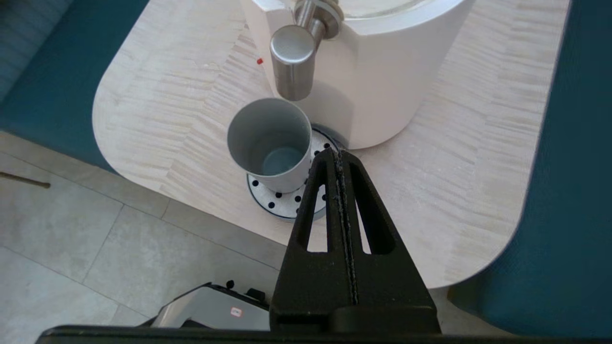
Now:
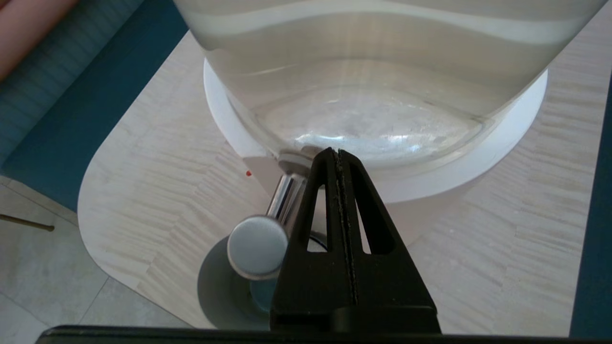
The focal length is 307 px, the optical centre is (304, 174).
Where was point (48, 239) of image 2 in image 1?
[46, 196]
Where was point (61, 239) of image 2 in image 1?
[60, 194]
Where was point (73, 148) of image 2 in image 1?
[67, 92]
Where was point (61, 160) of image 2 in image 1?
[57, 105]
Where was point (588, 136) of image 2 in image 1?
[552, 38]
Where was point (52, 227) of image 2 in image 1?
[48, 184]
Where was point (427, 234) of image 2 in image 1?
[412, 127]
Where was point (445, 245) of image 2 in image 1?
[427, 135]
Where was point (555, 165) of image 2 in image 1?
[522, 64]
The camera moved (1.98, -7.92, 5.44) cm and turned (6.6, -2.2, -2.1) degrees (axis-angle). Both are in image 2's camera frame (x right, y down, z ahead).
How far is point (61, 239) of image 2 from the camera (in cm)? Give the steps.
In image 1: (60, 194)
Lens distortion: small
With the camera's turn undone = (60, 194) rotated by (-6.6, 2.2, 2.1) degrees = (75, 220)
Parallax in y = 220 - 239 = -19 px
Pixels from centre = 220 - 174 = 46 px
Depth = (focal length * move down - pixels from centre * move ahead) / parallax = (307 * (-7.92) - 46 * 5.44) / (-19) = (-2431.44 - 250.24) / (-19) = -2681.68 / (-19) = 141.1 cm
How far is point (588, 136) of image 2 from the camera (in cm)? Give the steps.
In image 1: (552, 38)
Lens distortion: too large to triangulate
Depth ~ 35.8 cm
